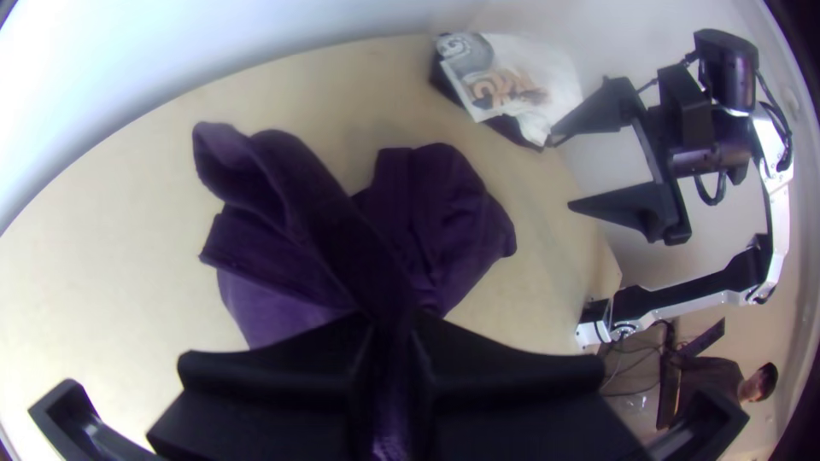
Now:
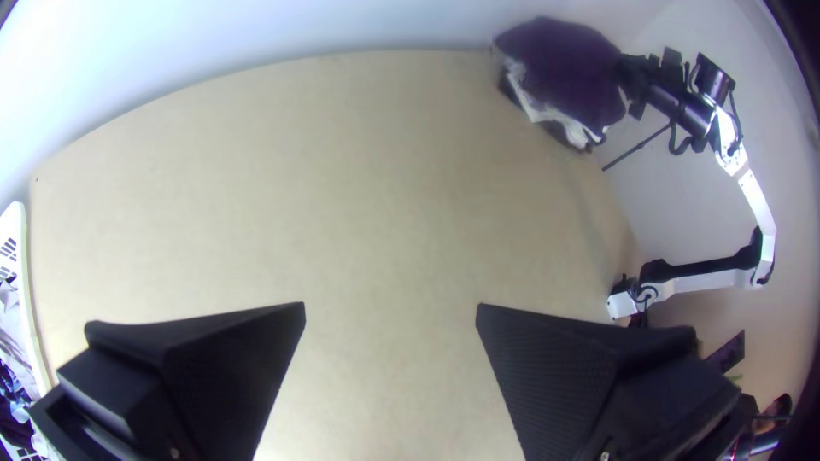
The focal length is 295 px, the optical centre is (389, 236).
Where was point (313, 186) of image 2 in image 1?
[185, 309]
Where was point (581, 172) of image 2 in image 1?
[539, 176]
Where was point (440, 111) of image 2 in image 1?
[345, 140]
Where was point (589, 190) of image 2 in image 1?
[551, 197]
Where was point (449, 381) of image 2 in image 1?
out of view
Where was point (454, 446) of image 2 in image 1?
out of view
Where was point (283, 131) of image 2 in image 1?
[140, 234]
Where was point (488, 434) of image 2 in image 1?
out of view
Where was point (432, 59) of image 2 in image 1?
[337, 59]
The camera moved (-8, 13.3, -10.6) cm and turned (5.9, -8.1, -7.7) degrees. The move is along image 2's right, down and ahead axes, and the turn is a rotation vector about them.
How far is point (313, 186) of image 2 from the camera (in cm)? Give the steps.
Match in image 1: (185, 309)
Lens distortion: too large to triangulate
Estimated depth ~ 35.5 cm
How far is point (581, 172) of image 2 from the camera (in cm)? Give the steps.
Match in image 1: (539, 176)
Lens distortion: too large to triangulate
Estimated depth ~ 59.7 cm
